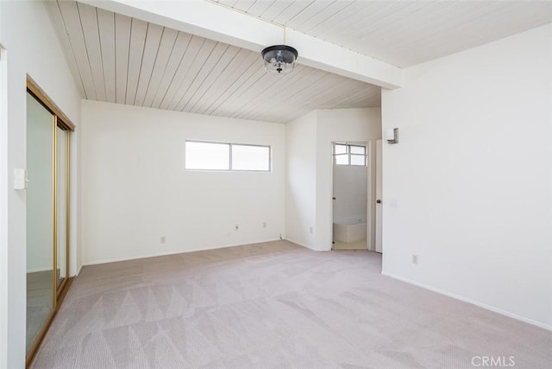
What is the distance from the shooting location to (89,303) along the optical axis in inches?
108

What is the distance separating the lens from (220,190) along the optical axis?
5.16 meters

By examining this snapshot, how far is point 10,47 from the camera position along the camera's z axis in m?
1.48

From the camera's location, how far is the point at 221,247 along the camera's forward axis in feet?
16.8

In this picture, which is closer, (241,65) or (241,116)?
(241,65)

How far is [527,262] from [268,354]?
243 centimetres

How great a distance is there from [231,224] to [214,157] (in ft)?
4.37

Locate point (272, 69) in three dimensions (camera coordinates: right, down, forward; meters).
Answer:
(-0.03, -1.03, 2.41)

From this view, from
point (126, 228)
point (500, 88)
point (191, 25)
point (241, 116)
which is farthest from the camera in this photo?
point (241, 116)

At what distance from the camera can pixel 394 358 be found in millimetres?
1912

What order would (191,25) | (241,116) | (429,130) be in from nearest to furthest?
(191,25) → (429,130) → (241,116)

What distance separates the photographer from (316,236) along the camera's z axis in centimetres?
489

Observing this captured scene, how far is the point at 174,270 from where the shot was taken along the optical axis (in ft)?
12.4

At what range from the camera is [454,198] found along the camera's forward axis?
114 inches

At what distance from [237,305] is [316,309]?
79 centimetres

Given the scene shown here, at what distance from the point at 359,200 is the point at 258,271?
3.77 meters

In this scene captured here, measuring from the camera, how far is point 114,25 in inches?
88.0

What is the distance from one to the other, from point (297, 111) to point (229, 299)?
3.36m

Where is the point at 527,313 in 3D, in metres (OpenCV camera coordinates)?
(2.25, 1.15, 2.41)

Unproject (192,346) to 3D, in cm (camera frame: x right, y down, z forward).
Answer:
(-64, 124, 206)

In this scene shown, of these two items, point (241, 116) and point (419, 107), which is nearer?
point (419, 107)

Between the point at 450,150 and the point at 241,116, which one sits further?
the point at 241,116

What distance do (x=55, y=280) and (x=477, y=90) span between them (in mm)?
4643
